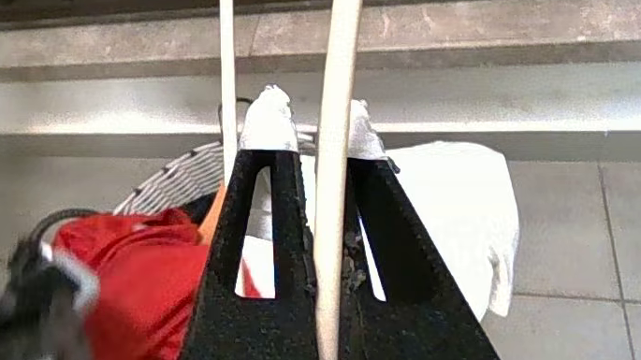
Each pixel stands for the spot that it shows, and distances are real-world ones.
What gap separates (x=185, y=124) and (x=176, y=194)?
408mm

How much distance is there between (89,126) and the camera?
1187 millimetres

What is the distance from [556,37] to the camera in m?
0.808

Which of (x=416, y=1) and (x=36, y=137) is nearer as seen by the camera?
(x=416, y=1)

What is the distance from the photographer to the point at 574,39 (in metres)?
0.805

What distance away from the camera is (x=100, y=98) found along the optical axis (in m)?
1.124

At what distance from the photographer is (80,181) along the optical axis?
1204 millimetres

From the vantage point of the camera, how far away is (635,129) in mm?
983

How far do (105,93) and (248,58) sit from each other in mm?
361

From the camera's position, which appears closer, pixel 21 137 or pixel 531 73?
pixel 531 73

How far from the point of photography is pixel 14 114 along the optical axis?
47.46 inches

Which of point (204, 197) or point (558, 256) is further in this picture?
point (558, 256)

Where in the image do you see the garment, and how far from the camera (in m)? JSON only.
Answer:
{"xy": [138, 302], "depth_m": 0.524}

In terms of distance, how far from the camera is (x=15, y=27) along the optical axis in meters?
1.026

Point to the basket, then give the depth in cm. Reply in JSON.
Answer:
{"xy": [177, 180], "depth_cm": 74.6}

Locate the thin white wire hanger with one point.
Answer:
(346, 13)

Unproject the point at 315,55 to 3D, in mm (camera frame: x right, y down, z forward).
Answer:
(-8, -183, 884)

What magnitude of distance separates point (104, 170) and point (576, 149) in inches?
34.40

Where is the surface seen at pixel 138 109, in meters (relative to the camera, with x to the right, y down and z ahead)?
(-0.350, -0.135, 1.129)

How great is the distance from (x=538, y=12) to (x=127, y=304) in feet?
2.063
